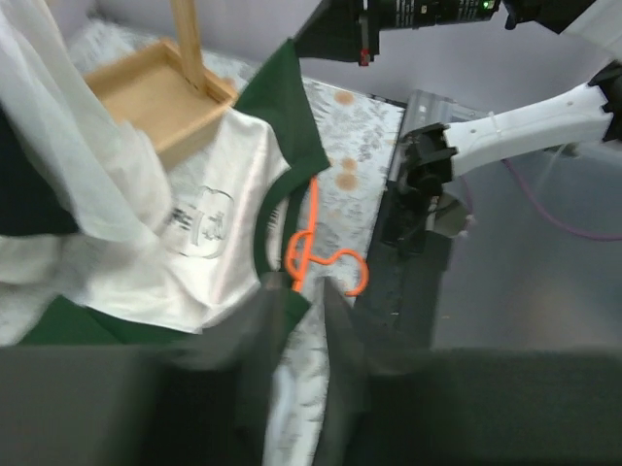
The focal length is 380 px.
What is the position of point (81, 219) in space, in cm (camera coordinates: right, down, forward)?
(-21.0, -1.6, 35.7)

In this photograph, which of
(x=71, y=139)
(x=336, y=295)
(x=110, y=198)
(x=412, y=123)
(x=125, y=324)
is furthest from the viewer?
(x=412, y=123)

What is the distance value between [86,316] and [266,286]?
0.352 metres

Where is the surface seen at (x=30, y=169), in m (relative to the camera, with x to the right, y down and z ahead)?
(-0.232, -0.057, 0.320)

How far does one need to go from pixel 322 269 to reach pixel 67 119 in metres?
0.382

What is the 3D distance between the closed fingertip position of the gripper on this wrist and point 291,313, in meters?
0.280

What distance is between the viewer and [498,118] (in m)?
0.515

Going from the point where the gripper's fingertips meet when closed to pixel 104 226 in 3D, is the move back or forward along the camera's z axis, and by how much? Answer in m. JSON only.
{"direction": "forward", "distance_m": 0.219}

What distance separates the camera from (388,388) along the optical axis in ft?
0.124

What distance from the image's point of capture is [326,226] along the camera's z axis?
2.038 ft

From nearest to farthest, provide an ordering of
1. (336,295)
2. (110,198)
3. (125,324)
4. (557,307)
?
(336,295) < (110,198) < (125,324) < (557,307)

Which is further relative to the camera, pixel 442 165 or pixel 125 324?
pixel 442 165

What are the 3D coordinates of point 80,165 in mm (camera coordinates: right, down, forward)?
(-191, -61, 323)

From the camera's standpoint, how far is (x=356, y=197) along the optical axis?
2.151ft

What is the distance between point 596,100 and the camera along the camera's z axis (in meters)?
0.470

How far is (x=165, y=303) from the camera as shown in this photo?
0.424 m

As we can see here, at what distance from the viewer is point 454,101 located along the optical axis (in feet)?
2.631

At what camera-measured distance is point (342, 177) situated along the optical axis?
0.675m

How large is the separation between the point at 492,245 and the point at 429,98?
350 mm

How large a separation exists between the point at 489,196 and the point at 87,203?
2.079ft

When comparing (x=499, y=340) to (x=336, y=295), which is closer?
(x=336, y=295)

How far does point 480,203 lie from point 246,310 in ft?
2.191

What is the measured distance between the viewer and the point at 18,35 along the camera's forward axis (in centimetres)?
26.7

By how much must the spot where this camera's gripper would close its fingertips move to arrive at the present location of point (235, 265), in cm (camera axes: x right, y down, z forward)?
(-7.1, 1.3, 25.8)

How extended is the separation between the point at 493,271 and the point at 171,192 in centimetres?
53.9

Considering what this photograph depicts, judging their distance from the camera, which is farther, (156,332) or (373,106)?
(373,106)

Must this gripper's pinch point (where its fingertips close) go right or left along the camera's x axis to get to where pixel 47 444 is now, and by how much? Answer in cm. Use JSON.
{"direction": "left", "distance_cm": 1.8}
